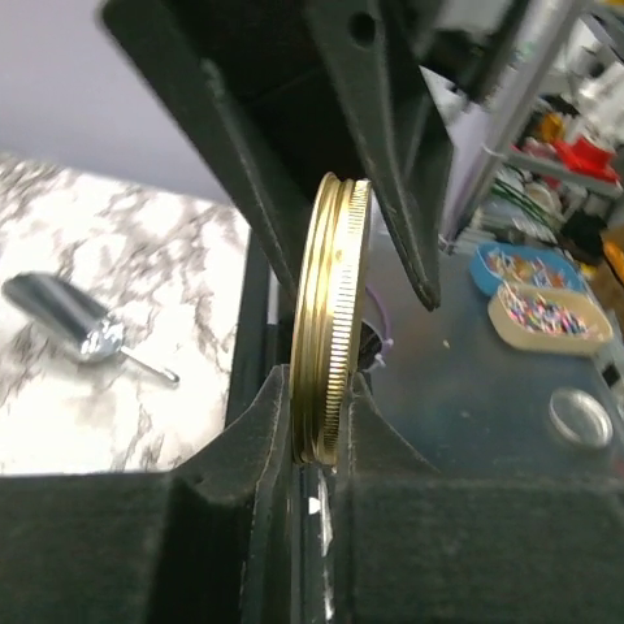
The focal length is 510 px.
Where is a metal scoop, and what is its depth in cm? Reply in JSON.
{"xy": [82, 325], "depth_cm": 48.5}
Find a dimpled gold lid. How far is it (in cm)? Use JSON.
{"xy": [328, 306], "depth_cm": 11.3}
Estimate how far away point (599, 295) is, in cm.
228.6
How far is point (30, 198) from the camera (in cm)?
64.8
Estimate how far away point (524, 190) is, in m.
1.160
